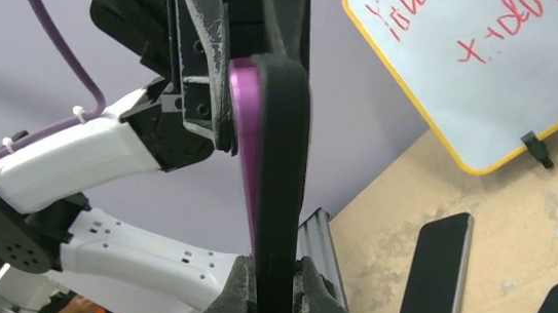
fingertips to the phone seen at (435, 281): 37 centimeters
